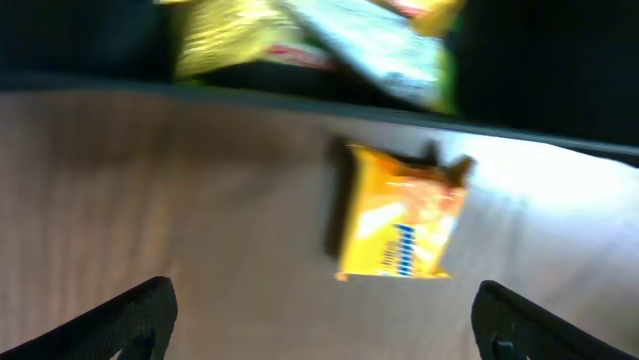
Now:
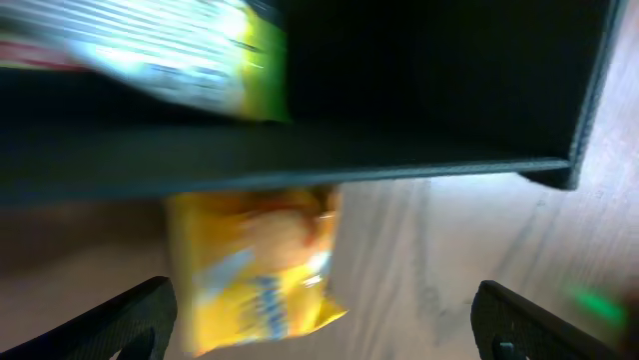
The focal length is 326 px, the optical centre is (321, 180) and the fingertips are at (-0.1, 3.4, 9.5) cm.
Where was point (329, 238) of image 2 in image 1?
[458, 208]
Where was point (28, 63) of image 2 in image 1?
[301, 64]
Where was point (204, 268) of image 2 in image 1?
[368, 210]
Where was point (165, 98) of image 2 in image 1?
[391, 92]
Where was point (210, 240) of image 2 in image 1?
[377, 190]
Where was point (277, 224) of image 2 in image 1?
[424, 188]
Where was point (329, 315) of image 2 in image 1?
[439, 272]
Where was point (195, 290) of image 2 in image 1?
[358, 225]
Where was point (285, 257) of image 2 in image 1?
[424, 214]
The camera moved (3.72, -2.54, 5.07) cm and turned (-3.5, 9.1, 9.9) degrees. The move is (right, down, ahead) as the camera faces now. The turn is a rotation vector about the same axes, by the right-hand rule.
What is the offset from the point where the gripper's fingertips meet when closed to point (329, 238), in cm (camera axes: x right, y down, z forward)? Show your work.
In image 1: (458, 208)
Lens distortion: small
Corrected for the turn = (458, 208) rotated by (3.5, -9.1, -9.9) degrees = (401, 169)
Parallax in x = 401 - 329 = 72 px
Pixels from centre = 401 - 321 = 80 px
Depth = (focal length * move right - pixels from centre * move ahead) / parallax = (326 * 3.72 - 80 * 5.07) / 72 = (1212.72 - 405.6) / 72 = 807.12 / 72 = 11.2 cm
Right of the camera = (x - centre x) * depth / focal length = (329 - 321) * 11.2 / 326 = 0.3 cm
Down from the camera = (y - centre y) * depth / focal length = (238 - 180) * 11.2 / 326 = 2.0 cm
Offset = (right, down, depth) - fingertips = (0.3, 2.0, 11.2) - (-0.1, 3.4, 9.5) = (0.4, -1.4, 1.7) cm
Is that point where the fingertips would close? no
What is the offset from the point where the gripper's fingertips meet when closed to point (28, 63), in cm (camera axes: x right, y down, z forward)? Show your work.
In image 1: (301, 64)
Lens distortion: small
Corrected for the turn = (301, 64) rotated by (3.5, -9.1, -9.9) degrees = (224, 48)
Parallax in x = 224 - 28 = 196 px
Pixels from centre = 224 - 321 = -97 px
Depth = (focal length * move right - pixels from centre * move ahead) / parallax = (326 * 3.72 - (-97) * 5.07) / 196 = (1212.72 - (-491.79)) / 196 = 1704.51 / 196 = 8.7 cm
Right of the camera = (x - centre x) * depth / focal length = (28 - 321) * 8.7 / 326 = -7.8 cm
Down from the camera = (y - centre y) * depth / focal length = (63 - 180) * 8.7 / 326 = -3.1 cm
Offset = (right, down, depth) - fingertips = (-7.8, -3.1, 8.7) - (-0.1, 3.4, 9.5) = (-7.7, -6.5, -0.8) cm
Is that point where the fingertips would close? no
